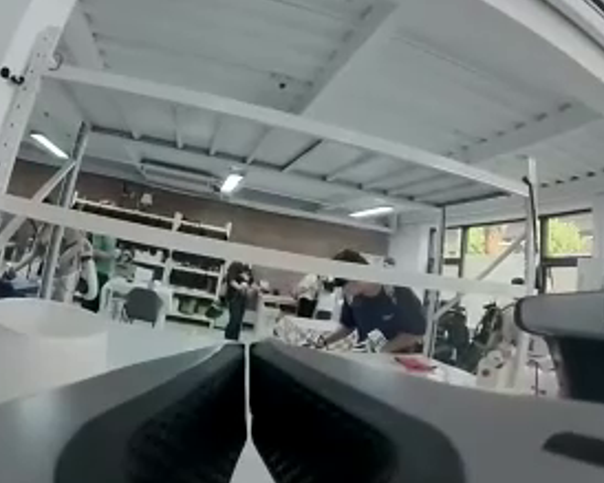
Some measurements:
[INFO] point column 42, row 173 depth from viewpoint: 420.1 cm
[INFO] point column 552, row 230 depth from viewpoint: 467.8 cm
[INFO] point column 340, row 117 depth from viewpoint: 315.2 cm
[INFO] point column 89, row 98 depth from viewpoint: 90.7 cm
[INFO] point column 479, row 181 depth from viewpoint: 124.6 cm
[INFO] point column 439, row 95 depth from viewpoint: 254.8 cm
